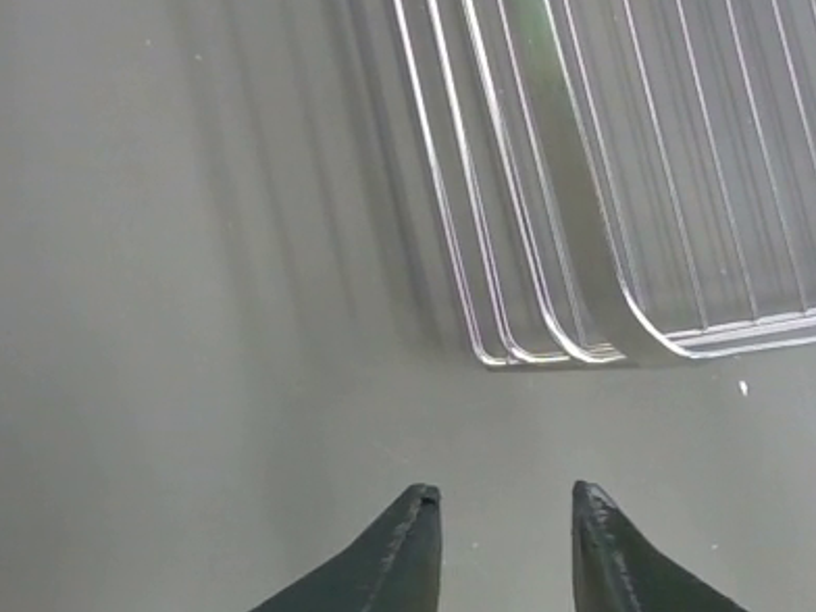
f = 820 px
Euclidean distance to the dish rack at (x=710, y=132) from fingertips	26.9 cm.
